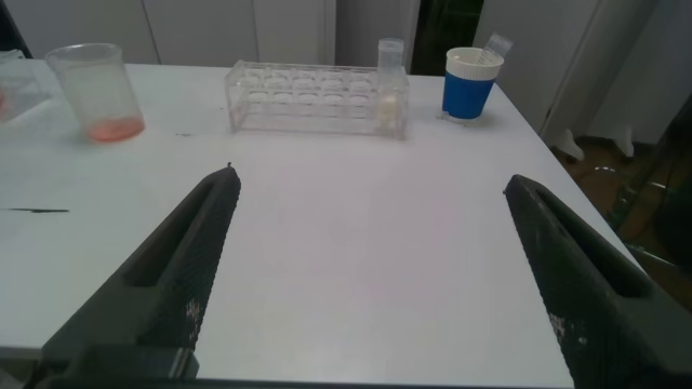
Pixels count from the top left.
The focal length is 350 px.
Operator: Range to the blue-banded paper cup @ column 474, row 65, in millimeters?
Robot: approx. 462 mm
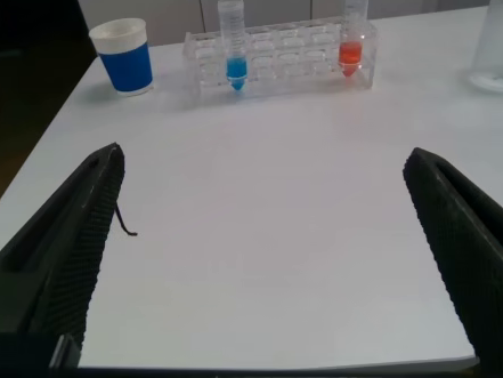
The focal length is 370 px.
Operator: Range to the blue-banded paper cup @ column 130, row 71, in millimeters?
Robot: approx. 512 mm
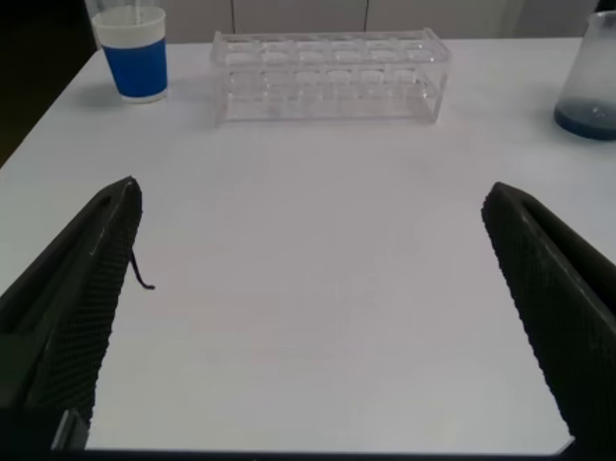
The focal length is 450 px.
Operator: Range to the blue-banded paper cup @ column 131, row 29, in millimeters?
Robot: approx. 464 mm
